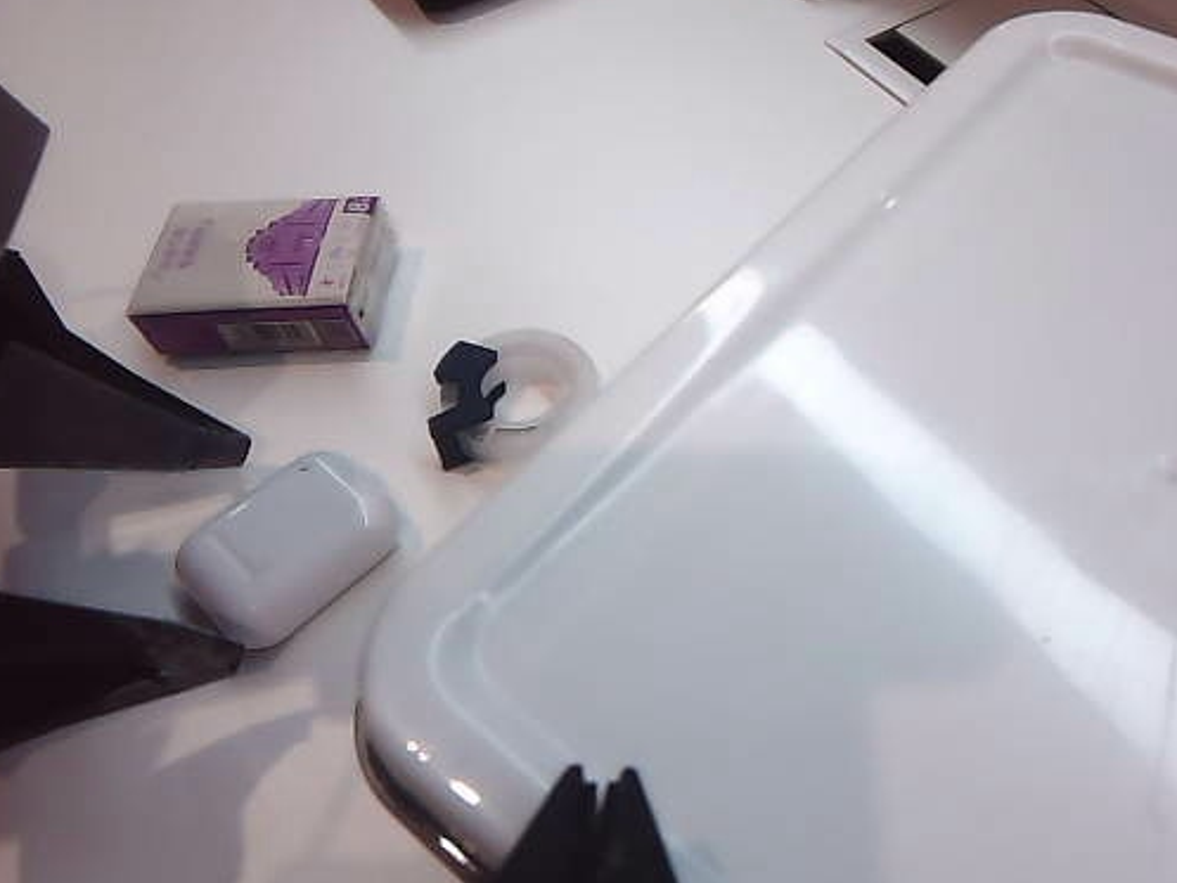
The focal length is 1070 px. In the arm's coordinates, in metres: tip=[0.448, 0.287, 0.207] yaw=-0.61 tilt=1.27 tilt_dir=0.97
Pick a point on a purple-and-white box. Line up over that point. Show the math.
Purple-and-white box: at (264, 278)
Going straight down, the gripper lands: below the image
Gap right in the image ≈ -0.146 m
Gap up in the image ≈ 0.226 m
Image right, in the arm's axes = (cos(yaw), sin(yaw)) = (cos(-0.61), sin(-0.61)) = (0.820, -0.573)
Image up, in the arm's axes = (-sin(yaw), cos(yaw)) = (0.573, 0.820)
Move = gap right × image right + gap up × image up = -0.146 × (0.820, -0.573) + 0.226 × (0.573, 0.820) = (0.010, 0.269) m
New position = tip + move = (0.448, 0.287) + (0.010, 0.269) = (0.458, 0.556) m
Distance to move = √(0.010² + 0.269²) = 0.269 m
Lined up to begin with (within 0.02 m)? 0.269 ≥ 0.02, so no
